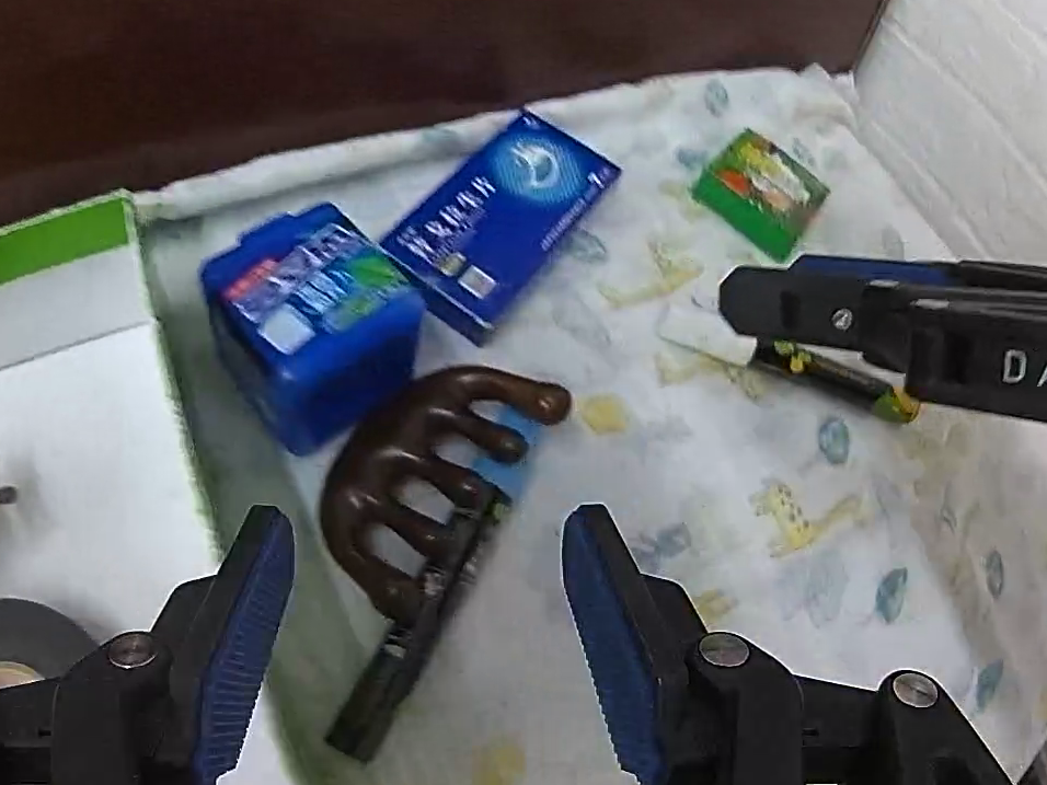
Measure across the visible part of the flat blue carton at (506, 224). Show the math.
Real span ≈ 5.6 cm
Edges: (448, 177), (551, 261)
Apparent span = √((551 − 448)² + (261 − 177)²) = 133 px
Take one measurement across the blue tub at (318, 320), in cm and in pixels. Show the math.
Real span ≈ 7.0 cm
Edges: (246, 233), (376, 405)
Apparent span = √((376 − 246)² + (405 − 233)²) = 216 px
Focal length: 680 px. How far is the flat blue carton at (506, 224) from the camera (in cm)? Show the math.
Distance from the camera = focal length × real span / apparent span = 680 × 5.6 / 133 = 28.6 cm
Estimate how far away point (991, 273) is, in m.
0.147
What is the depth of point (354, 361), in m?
0.197
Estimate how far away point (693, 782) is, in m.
0.062
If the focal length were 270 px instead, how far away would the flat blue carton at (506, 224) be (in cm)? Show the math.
Distance from the camera = focal length × real span / apparent span = 270 × 5.6 / 133 = 11.4 cm
